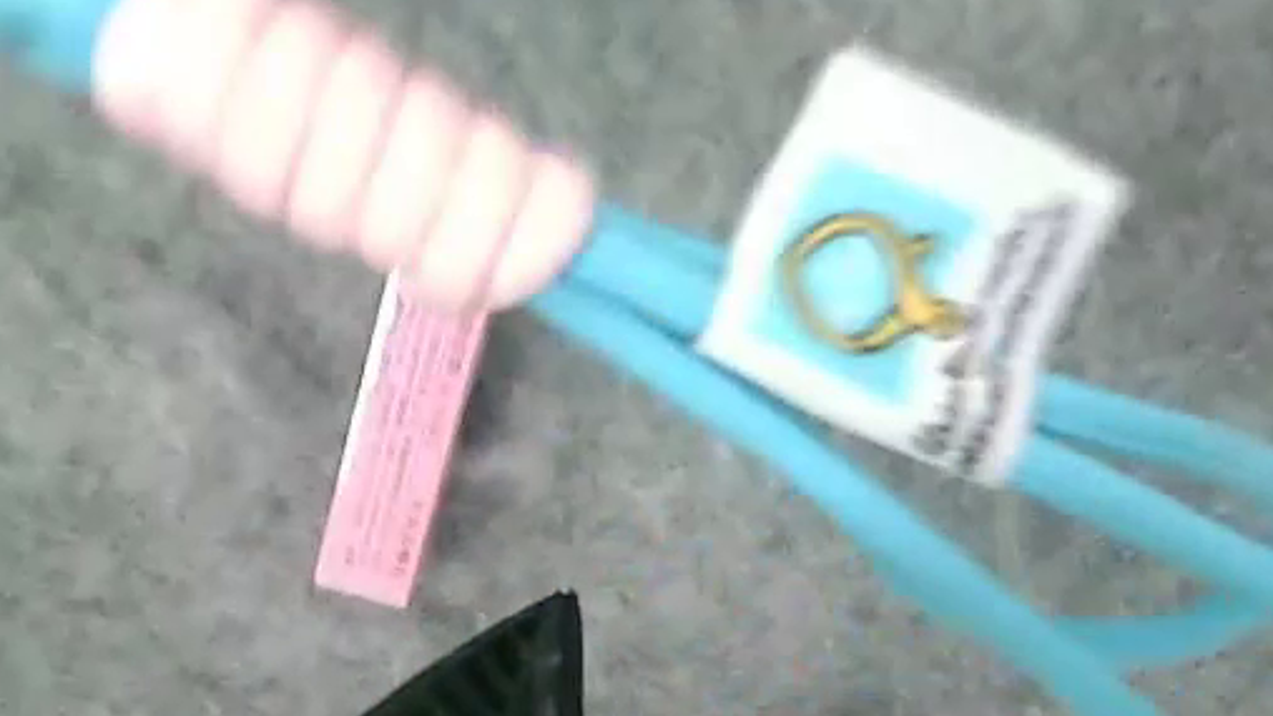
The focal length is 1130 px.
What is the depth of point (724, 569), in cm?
20.6
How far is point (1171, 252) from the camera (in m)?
0.197
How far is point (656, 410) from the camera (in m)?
0.197
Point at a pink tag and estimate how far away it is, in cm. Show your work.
Pixel: (420, 365)
Edges: (349, 432), (451, 458)
Span in the image = sqrt((451 - 349)^2 + (458 - 432)^2) = 105 px
Physical span: about 1.7 cm
Depth = focal length * physical span / span in the image = 1130 * 1.7 / 105 = 18.3 cm
